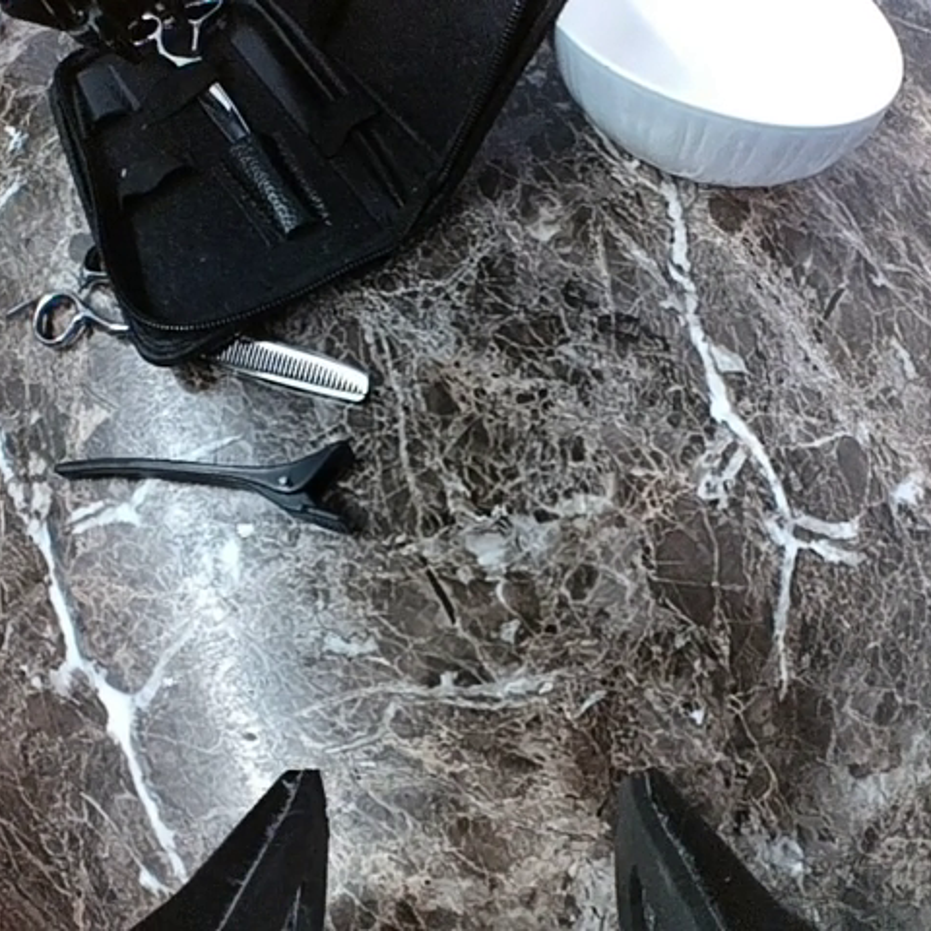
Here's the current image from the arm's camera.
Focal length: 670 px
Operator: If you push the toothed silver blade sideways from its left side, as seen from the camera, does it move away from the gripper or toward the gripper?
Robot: toward the gripper
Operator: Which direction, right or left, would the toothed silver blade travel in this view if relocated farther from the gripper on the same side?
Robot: left
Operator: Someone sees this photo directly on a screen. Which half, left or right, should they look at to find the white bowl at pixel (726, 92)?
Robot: right
